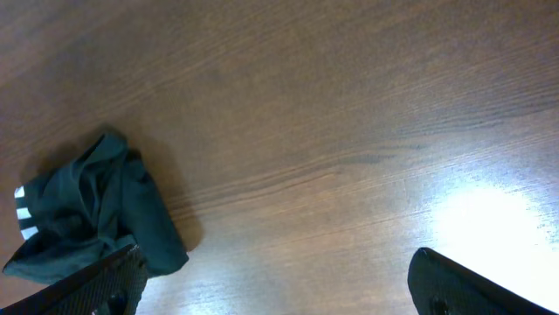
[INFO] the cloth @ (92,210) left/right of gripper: Left
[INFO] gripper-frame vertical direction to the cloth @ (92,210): Down
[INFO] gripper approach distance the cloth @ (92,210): 24 cm
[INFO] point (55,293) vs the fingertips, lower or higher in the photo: Lower
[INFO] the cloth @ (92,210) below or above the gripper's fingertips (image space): Above
